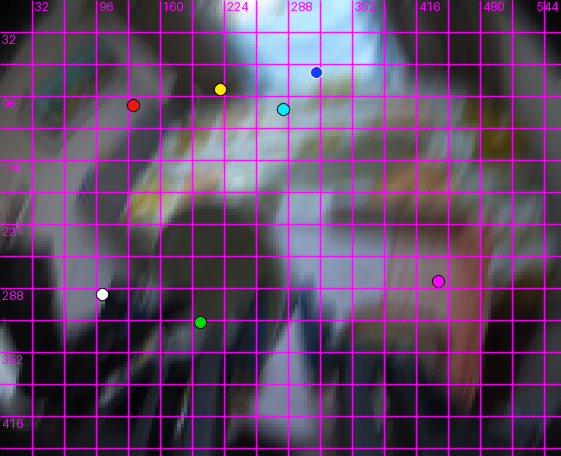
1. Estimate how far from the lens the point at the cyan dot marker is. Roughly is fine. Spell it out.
nine hundred thirty-nine millimetres
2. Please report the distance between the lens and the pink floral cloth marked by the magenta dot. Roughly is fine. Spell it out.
two hundred thirty-six millimetres
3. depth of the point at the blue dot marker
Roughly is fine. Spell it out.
one thousand seventy-one millimetres
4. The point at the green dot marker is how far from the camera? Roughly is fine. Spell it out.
one hundred forty-five millimetres
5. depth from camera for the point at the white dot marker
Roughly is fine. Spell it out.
nine hundred seventy-eight millimetres
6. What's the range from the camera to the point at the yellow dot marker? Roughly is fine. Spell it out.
one thousand two hundred sixty-three millimetres
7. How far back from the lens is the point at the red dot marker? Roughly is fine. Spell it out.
one thousand eight millimetres
